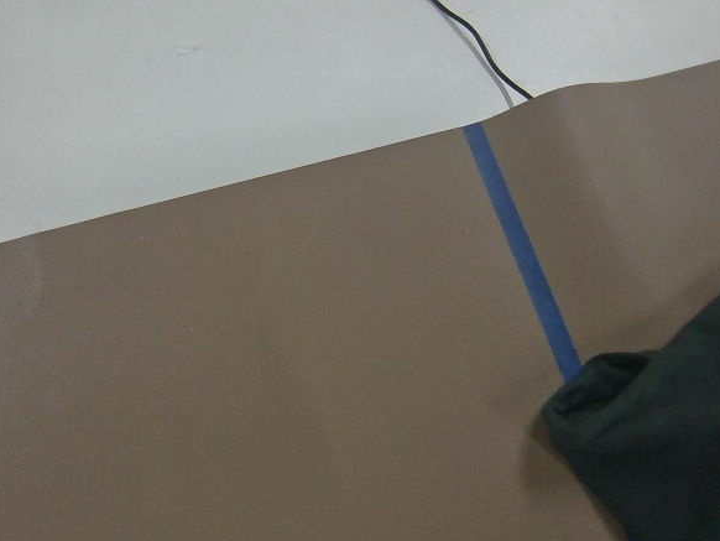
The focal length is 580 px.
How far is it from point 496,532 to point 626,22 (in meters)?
0.416

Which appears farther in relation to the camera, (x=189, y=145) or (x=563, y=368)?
(x=189, y=145)

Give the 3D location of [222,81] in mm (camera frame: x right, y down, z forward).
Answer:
(-108, -149, 454)

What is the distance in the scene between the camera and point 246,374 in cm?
26.8

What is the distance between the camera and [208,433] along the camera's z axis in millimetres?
260

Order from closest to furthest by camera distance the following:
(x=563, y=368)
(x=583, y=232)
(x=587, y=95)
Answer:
(x=563, y=368), (x=583, y=232), (x=587, y=95)

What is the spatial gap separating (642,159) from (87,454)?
0.305 m

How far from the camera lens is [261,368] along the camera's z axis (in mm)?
269

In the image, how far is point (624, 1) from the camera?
18.54 inches

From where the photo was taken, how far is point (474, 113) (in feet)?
1.429

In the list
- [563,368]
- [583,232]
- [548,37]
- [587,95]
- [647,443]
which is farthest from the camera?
[548,37]

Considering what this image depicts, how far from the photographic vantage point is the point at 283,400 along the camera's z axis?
0.263 meters

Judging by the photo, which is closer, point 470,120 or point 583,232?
point 583,232

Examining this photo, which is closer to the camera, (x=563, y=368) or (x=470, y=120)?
(x=563, y=368)

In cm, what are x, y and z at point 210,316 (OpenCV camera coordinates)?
(-7.2, 2.2, 27.9)

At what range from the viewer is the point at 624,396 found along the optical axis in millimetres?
247

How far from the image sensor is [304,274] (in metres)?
0.284

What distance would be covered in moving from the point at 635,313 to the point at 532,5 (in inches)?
12.51

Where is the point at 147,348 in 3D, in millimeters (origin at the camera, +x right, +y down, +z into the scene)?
(-101, 37, 275)

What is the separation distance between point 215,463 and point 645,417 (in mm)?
186

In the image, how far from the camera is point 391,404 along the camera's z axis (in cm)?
25.9

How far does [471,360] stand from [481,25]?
0.321 meters

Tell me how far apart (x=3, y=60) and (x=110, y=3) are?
0.098 metres
